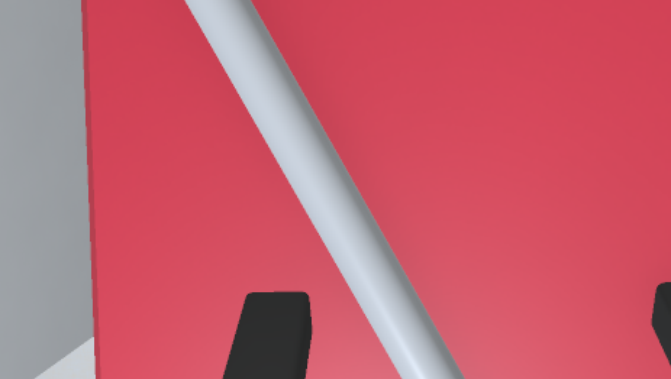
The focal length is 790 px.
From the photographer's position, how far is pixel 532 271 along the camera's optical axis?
111 mm

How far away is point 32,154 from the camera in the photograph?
0.743m

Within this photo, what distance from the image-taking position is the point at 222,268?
12.1 cm

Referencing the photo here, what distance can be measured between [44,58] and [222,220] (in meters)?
0.693

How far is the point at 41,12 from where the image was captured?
744mm

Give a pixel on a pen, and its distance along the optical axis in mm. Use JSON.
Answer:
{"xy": [332, 200], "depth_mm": 107}

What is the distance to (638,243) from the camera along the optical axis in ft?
0.353

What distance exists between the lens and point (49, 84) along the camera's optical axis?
76.5 centimetres

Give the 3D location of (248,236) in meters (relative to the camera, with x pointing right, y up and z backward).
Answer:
(-0.013, -0.007, -0.119)

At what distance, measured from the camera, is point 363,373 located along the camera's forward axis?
0.119 m

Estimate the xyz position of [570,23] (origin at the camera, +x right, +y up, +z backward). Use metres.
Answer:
(0.032, 0.023, -0.104)

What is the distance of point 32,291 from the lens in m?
0.756
